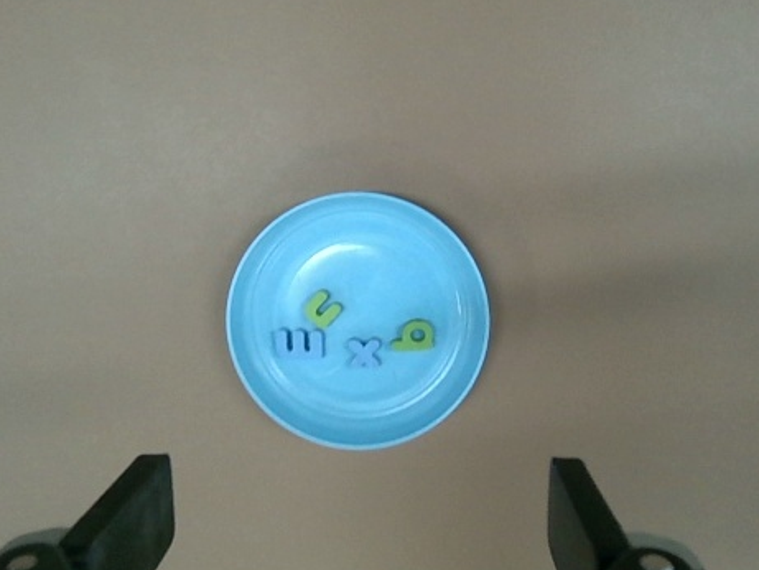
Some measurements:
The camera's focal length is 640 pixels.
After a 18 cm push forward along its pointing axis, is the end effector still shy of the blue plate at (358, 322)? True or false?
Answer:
true
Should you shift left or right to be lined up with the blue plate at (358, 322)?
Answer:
left
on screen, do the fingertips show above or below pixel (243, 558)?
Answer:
above
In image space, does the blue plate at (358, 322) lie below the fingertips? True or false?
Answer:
false
